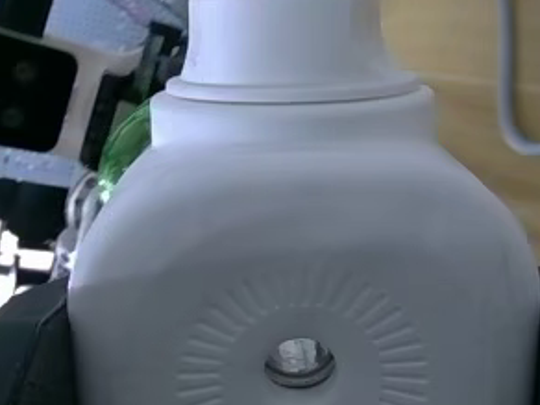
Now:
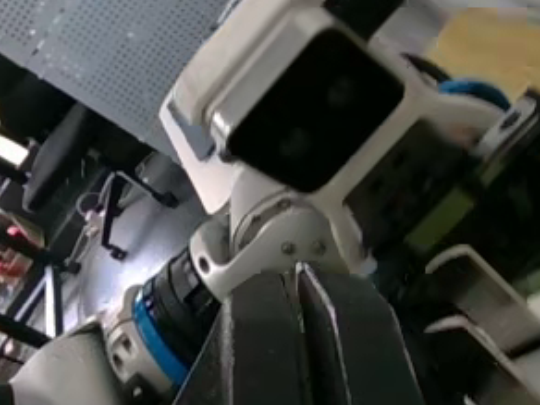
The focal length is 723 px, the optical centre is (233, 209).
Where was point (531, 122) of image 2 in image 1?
moved
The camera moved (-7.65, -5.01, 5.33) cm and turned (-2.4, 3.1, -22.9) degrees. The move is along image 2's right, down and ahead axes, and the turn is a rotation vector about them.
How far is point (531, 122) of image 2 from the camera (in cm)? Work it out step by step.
Same point in image 1: it moved, so can't triangulate
Depth by eye ≈ 18.2 cm
